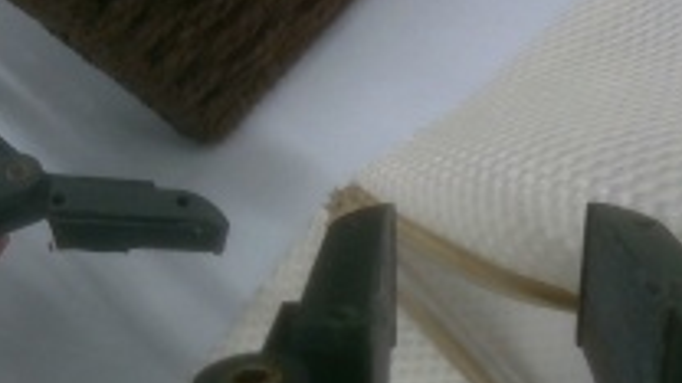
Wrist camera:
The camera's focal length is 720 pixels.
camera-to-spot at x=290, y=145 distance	235 millimeters
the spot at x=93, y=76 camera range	273 millimeters
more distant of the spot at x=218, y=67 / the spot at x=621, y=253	the spot at x=218, y=67
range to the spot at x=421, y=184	153 millimeters
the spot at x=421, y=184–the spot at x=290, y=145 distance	90 millimeters
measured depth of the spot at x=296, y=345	75 millimeters
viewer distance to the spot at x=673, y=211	94 millimeters
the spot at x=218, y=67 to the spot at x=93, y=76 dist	70 millimeters
